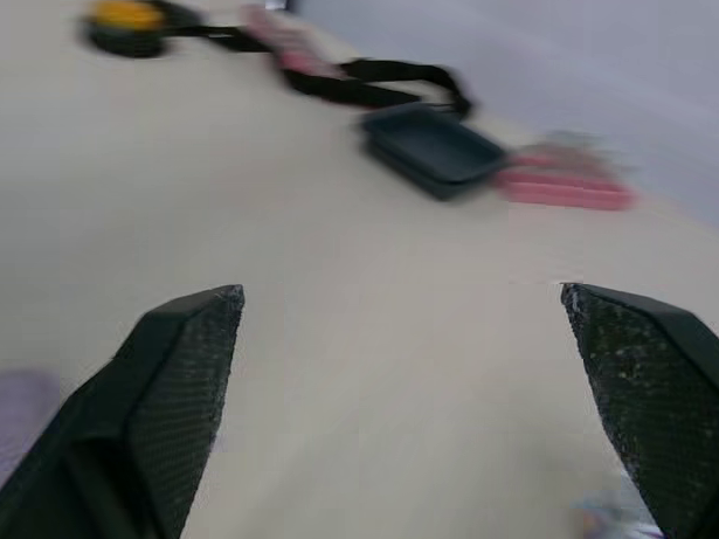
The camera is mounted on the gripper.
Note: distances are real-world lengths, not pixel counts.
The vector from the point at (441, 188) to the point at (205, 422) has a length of 30.8cm.
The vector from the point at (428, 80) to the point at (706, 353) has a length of 56.8cm.
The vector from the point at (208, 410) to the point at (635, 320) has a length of 7.5cm.
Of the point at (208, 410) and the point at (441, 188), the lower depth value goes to the point at (208, 410).
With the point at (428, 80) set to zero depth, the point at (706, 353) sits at -50.7cm.
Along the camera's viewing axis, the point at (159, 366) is 6.2cm out.
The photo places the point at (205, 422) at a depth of 7.7cm.
